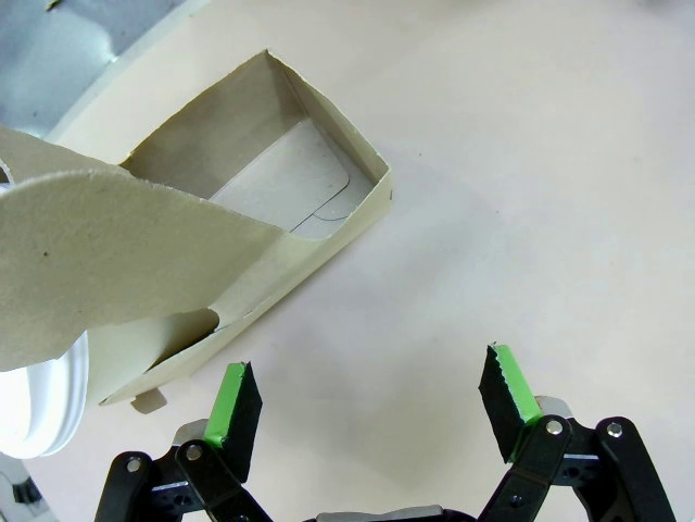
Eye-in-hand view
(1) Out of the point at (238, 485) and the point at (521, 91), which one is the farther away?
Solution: The farther one is the point at (521, 91).
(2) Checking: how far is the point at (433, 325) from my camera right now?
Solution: The camera is 23.2 centimeters from the point at (433, 325).
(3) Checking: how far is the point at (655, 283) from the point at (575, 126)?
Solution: I get 12.0 centimeters.
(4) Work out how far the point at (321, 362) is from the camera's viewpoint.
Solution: It's roughly 24.1 centimeters from the lens.
